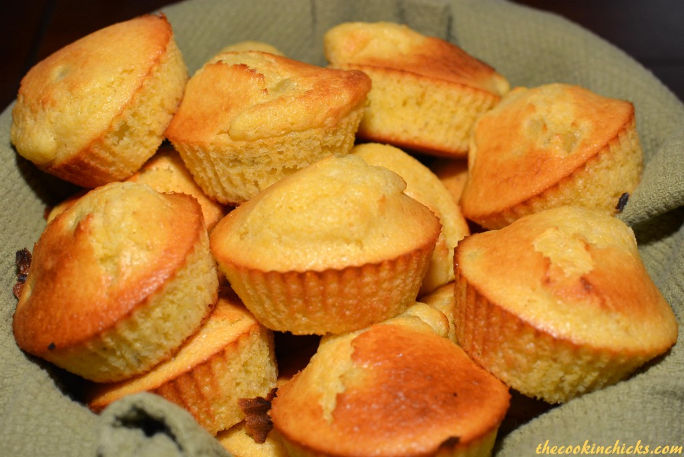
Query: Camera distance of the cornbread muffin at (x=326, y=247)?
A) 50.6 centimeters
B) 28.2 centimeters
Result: B)
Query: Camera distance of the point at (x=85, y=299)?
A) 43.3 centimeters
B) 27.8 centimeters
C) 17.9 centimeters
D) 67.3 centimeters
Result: B)
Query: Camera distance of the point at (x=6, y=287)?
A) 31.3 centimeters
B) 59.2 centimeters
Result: A)
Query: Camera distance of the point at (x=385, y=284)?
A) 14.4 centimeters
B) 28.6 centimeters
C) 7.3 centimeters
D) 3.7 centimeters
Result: B)
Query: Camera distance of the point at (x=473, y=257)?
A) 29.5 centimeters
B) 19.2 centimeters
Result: A)
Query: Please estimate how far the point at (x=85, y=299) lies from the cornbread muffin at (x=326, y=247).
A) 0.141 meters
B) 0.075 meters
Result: B)
